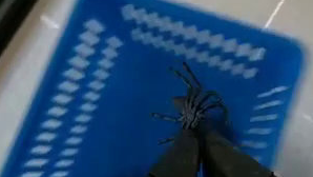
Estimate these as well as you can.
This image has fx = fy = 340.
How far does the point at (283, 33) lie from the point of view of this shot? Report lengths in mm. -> 206 millimetres.
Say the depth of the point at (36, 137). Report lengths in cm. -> 17.5 centimetres.
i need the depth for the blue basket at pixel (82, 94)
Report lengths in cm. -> 19.9 centimetres.
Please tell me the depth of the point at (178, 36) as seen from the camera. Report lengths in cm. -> 18.9 centimetres.
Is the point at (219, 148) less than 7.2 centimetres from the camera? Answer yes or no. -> No.
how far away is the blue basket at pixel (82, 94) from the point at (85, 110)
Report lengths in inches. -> 0.5 inches.
